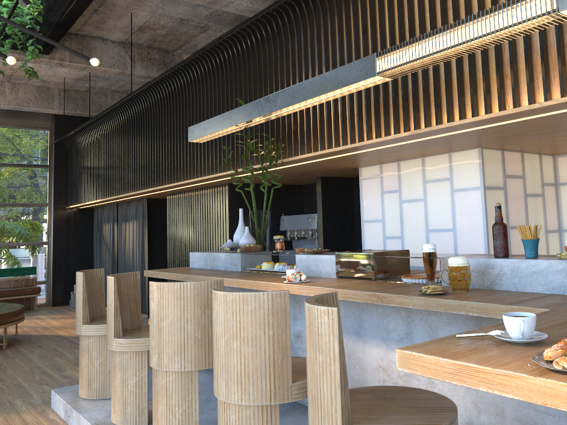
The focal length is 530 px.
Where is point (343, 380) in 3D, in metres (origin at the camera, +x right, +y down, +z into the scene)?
(0.20, 0.56, 1.82)

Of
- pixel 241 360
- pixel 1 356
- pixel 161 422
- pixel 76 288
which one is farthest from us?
pixel 1 356

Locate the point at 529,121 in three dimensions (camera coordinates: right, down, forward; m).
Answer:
(1.60, -0.59, 3.33)

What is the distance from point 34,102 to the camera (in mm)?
11029

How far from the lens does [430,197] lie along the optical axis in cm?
495

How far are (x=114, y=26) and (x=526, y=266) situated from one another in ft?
23.8

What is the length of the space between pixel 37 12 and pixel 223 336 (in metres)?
5.65

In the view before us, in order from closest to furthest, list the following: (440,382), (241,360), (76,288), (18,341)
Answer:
(241,360)
(440,382)
(76,288)
(18,341)

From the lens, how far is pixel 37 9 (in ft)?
21.2

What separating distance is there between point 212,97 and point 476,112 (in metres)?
3.83

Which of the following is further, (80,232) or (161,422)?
(80,232)

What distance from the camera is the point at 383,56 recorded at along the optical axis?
3196 mm

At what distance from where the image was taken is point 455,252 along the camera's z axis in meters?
4.72

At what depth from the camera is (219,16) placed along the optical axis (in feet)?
24.8

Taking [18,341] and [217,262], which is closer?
[217,262]

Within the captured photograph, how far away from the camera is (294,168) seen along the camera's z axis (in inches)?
225

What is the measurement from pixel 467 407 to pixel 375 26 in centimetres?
285

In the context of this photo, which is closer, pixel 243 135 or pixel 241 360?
pixel 241 360

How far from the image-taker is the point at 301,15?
15.9 feet

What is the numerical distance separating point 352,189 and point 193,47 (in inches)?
155

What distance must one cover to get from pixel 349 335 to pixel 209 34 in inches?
242

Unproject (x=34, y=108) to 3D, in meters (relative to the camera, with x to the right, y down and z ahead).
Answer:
(-4.91, -2.08, 11.04)

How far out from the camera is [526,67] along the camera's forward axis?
3.00 metres
